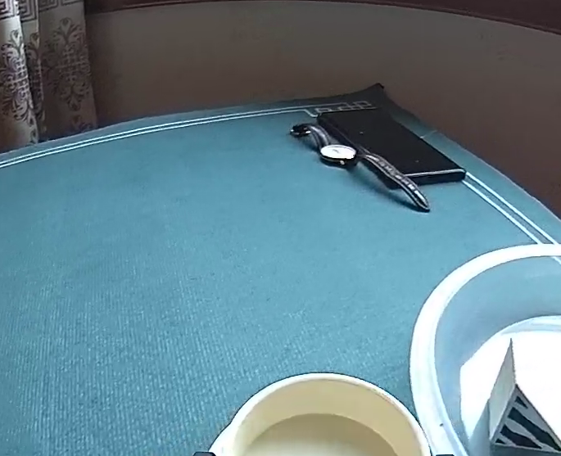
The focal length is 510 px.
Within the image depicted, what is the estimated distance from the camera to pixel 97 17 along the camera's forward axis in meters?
0.70

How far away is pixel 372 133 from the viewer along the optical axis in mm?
476

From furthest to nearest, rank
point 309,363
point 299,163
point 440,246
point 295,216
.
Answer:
1. point 299,163
2. point 295,216
3. point 440,246
4. point 309,363

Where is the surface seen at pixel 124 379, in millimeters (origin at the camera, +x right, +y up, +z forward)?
(-78, -71, 231)

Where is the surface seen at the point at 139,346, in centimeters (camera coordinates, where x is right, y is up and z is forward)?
(-7.4, -5.9, 25.0)

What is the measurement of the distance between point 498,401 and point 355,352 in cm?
7.8

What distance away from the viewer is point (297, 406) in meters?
0.12

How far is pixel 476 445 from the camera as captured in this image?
0.19 metres

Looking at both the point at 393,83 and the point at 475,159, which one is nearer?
the point at 475,159

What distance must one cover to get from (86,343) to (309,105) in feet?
1.32

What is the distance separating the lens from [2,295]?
0.29 metres

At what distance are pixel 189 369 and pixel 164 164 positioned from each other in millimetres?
245

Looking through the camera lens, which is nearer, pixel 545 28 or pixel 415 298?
pixel 415 298

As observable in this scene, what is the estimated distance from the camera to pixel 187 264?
1.024 feet

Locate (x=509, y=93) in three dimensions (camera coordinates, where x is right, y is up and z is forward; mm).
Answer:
(264, 171, 542)

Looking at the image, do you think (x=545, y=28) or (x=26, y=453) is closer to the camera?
(x=26, y=453)

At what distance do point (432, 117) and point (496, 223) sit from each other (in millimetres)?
275

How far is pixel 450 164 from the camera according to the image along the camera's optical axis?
1.389 feet

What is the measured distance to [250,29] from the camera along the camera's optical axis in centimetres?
63.1

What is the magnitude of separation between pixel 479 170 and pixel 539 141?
0.18 metres

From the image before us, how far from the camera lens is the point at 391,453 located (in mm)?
113

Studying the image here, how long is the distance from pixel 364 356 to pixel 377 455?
0.13 meters

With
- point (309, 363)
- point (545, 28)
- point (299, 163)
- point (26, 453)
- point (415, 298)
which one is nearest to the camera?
point (26, 453)
